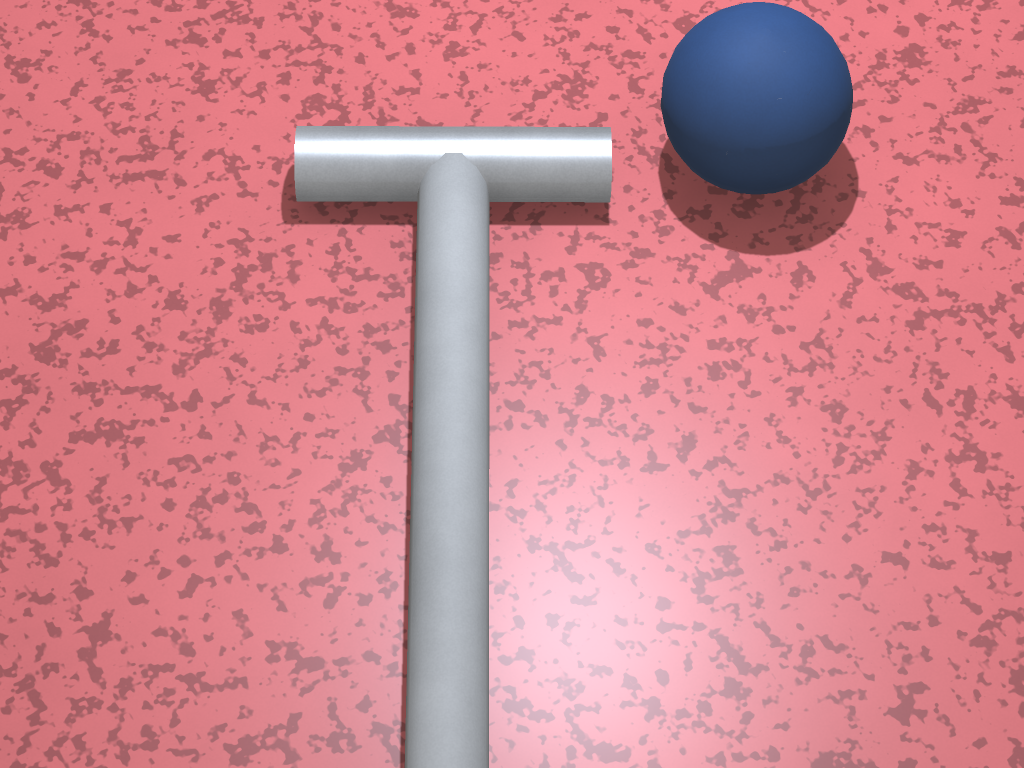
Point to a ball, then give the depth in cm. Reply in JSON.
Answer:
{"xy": [756, 98], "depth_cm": 81.0}

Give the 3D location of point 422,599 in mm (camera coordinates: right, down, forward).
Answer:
(-27, 66, 737)

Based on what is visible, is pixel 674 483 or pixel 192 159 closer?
pixel 674 483

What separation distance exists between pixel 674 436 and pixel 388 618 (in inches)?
4.57

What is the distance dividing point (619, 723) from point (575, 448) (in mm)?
102

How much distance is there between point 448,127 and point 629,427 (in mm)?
128

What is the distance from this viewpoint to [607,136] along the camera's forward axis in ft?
2.760

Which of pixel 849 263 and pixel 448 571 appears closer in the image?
pixel 448 571

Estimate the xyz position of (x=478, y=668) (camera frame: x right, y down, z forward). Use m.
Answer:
(-0.010, 0.085, 0.725)

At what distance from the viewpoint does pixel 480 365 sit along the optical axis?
2.594 feet

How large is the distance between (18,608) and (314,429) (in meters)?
0.113

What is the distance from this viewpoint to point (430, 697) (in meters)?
0.716

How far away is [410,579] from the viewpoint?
74.9 centimetres

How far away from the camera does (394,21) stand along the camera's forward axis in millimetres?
908

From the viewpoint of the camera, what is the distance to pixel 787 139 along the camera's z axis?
81.5 cm

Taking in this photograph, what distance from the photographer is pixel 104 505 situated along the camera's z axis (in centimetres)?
78.2

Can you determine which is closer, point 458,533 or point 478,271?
point 458,533

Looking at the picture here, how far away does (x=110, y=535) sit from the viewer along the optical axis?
2.545ft
